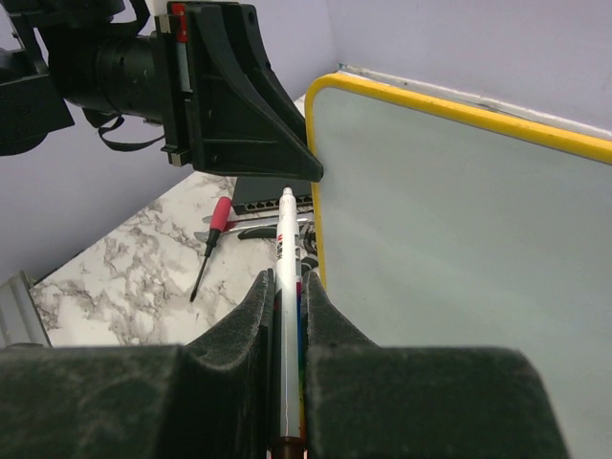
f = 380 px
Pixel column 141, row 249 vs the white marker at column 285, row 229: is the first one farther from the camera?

Yes

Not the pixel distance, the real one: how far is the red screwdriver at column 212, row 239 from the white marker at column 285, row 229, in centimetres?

38.7 centimetres

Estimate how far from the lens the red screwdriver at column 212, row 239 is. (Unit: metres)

0.529 metres

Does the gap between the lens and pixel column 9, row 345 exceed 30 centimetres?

Yes

